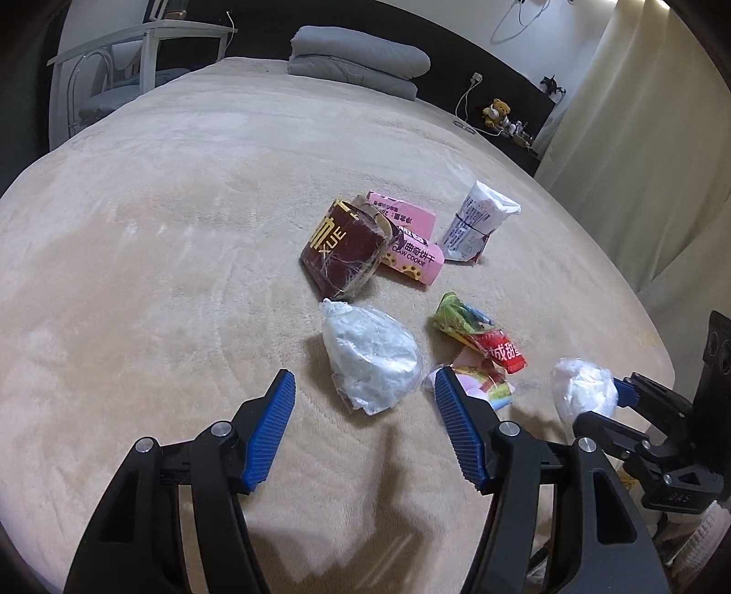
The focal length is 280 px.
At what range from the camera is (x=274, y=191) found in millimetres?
221

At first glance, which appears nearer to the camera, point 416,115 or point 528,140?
point 416,115

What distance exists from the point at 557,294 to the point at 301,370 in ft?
1.11

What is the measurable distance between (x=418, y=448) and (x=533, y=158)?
2.28m

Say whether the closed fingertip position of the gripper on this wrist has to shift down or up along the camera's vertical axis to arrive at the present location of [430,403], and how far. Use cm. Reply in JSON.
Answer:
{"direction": "down", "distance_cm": 2.6}

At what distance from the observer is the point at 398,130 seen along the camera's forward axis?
48.2 centimetres

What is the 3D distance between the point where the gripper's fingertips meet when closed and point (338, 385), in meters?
0.02

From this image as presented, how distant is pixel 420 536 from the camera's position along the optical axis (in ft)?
0.37

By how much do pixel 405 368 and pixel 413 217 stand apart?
0.14 metres

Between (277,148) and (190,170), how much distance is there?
0.345 feet

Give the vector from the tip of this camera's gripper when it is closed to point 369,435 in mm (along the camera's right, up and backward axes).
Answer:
(1, -35, -9)

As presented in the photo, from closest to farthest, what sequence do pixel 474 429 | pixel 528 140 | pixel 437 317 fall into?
pixel 474 429
pixel 437 317
pixel 528 140

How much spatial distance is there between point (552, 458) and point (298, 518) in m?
0.11

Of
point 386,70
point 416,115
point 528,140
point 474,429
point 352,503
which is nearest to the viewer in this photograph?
point 474,429

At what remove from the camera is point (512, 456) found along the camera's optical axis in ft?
0.21

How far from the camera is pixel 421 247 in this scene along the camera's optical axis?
0.20 m

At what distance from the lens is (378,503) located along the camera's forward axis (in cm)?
11.7

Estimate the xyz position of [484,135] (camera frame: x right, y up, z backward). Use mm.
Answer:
(789, 1137, -1528)

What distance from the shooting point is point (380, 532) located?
0.11 meters

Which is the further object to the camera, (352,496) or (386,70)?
(386,70)

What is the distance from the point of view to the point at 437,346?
0.19 metres

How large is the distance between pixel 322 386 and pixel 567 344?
0.27m

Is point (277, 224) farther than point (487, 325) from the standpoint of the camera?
Yes

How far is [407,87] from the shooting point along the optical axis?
1.10 metres

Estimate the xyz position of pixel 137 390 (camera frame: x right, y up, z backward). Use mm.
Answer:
(-113, -42, -100)

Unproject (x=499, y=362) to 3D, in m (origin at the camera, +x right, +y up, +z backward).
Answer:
(0.080, -0.035, -0.155)

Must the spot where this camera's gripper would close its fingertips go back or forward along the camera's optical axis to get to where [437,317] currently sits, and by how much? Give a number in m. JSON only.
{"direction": "forward", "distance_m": 0.058}
